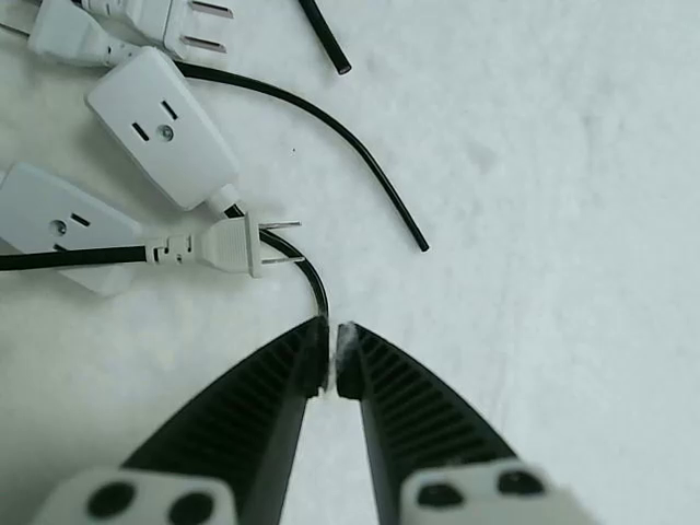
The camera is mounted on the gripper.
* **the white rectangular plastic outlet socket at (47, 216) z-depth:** 16.6cm
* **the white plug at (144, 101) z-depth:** 16.1cm
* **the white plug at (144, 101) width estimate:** 2.8cm
